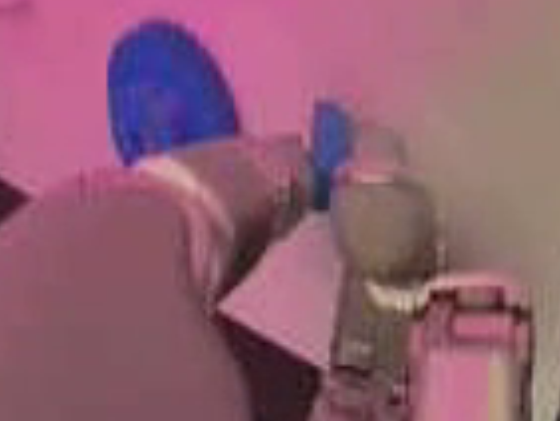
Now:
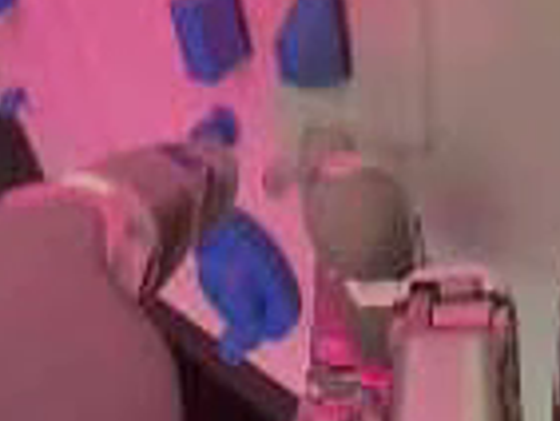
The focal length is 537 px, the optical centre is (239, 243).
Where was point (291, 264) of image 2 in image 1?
[231, 85]
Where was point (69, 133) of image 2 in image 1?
out of view
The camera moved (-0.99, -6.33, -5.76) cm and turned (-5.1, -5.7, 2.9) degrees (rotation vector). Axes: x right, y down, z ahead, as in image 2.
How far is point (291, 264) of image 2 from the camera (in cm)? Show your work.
In image 1: (231, 85)
Lens distortion: too large to triangulate
Depth by eye: about 22.4 cm
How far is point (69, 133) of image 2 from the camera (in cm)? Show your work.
In image 1: out of view, so can't triangulate
Depth by eye: about 29.7 cm
